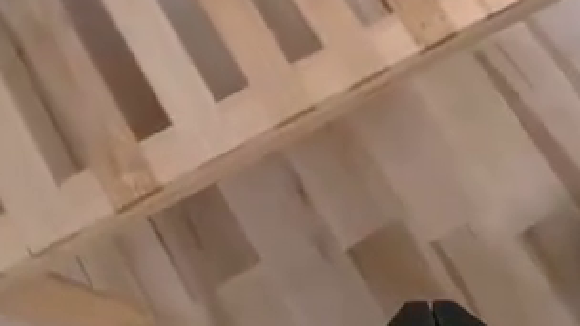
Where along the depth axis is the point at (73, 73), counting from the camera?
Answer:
21.0 cm, roughly.
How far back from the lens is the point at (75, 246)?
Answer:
Estimated at 19.6 cm.
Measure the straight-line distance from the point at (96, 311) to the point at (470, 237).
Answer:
Roughly 20.3 cm in a straight line.
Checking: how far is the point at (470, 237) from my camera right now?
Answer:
Estimated at 35.0 cm.
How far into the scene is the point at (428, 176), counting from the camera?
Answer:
36.5 cm.
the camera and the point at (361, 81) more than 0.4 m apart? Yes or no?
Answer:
no
